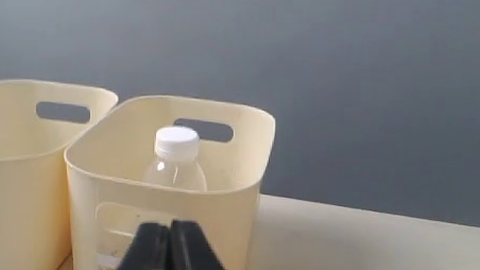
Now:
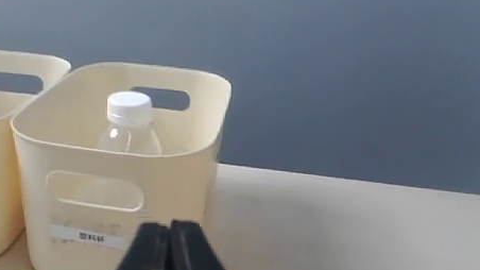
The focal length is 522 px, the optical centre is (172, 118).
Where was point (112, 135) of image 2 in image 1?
[159, 168]
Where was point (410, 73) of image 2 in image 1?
[459, 109]
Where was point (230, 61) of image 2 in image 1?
[273, 92]
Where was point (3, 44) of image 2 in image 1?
[52, 72]
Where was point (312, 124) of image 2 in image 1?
[356, 158]
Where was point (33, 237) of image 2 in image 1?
[80, 266]
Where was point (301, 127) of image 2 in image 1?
[344, 160]
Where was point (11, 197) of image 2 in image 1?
[59, 225]
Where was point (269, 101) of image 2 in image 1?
[311, 134]
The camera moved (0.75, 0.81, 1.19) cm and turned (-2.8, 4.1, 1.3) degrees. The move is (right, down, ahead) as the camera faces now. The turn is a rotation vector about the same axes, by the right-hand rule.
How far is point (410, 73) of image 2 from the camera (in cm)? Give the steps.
Match in image 1: (459, 109)
Lens distortion: small
Corrected for the turn = (459, 109) rotated by (2.8, -4.1, -1.3) degrees = (412, 78)
Parallax in y = 78 - 73 = 5 px, too small to triangulate
Depth by eye ≈ 94.3 cm
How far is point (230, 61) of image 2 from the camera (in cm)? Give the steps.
Match in image 1: (273, 92)
Lens distortion: small
Corrected for the turn = (273, 92) rotated by (2.8, -4.1, -1.3) degrees = (234, 65)
Parallax in x = 234 - 230 = 4 px, too small to triangulate
Depth by eye ≈ 97.7 cm
